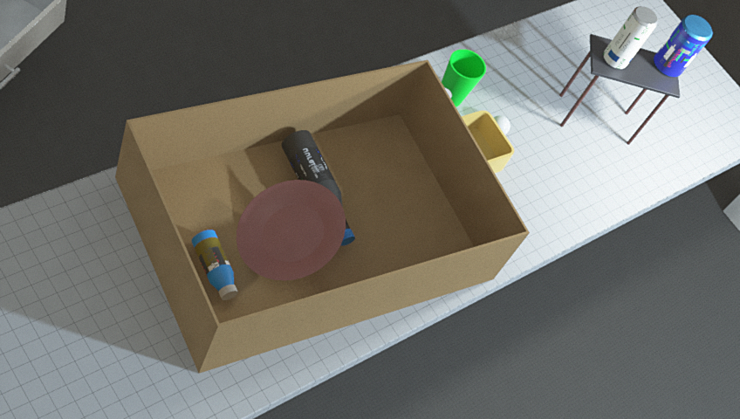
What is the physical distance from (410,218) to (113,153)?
0.944 meters

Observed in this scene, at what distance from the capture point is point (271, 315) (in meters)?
1.795

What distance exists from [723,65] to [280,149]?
1989 mm

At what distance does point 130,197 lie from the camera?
1972 mm

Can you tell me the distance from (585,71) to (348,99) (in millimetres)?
648

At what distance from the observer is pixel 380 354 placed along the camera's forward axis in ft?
8.834

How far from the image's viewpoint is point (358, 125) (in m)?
2.251

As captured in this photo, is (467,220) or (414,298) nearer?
(414,298)

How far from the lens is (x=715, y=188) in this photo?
3321 millimetres

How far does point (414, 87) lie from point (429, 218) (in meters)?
0.261

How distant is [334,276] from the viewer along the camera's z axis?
2.045 metres

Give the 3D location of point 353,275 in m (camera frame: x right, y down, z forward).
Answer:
(-0.029, 0.119, 2.058)

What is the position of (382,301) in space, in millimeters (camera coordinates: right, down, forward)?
(22, 159, 1974)

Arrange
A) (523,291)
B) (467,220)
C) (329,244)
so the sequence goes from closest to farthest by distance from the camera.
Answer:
1. (329,244)
2. (467,220)
3. (523,291)

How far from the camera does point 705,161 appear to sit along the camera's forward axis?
249.0cm

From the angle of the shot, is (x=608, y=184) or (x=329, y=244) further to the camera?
(x=608, y=184)

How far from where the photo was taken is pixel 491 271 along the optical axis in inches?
82.70
